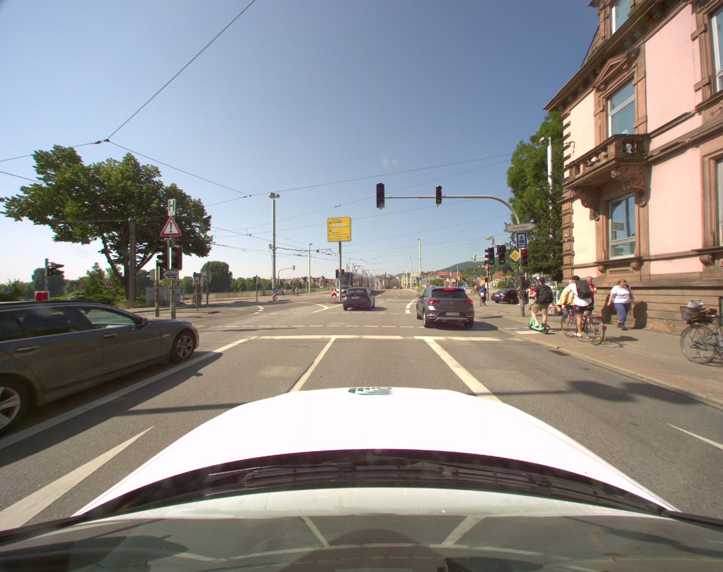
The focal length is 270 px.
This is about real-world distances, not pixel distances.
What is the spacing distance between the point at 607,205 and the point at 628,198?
872mm

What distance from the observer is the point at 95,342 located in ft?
13.2

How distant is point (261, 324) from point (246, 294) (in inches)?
1806

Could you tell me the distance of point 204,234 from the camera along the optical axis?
29.9 m

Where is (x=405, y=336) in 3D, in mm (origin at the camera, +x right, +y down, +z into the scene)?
(1187, 1566, 8277)

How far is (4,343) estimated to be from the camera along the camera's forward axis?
3123mm

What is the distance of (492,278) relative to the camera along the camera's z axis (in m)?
32.0

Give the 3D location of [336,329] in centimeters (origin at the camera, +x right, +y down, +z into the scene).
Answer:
(-108, 159, 980)

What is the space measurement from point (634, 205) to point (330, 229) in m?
21.4

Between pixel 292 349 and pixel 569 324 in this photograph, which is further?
pixel 569 324

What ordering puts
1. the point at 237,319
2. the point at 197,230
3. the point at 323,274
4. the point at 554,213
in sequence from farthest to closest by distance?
the point at 197,230 → the point at 323,274 → the point at 554,213 → the point at 237,319

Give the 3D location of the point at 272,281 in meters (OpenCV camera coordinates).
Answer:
(-11.36, -0.37, 32.62)

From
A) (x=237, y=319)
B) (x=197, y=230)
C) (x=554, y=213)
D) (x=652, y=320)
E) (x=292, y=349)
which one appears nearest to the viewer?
(x=292, y=349)

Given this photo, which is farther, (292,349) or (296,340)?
(296,340)

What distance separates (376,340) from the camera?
7651mm

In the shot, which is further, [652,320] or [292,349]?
[652,320]

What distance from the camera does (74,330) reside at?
156 inches

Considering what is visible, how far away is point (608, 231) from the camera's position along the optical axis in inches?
412

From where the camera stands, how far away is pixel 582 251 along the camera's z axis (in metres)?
11.7

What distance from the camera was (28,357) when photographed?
3284mm

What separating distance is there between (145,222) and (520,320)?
32317 millimetres

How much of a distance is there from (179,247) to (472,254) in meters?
34.7

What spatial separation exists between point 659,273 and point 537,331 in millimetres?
4041
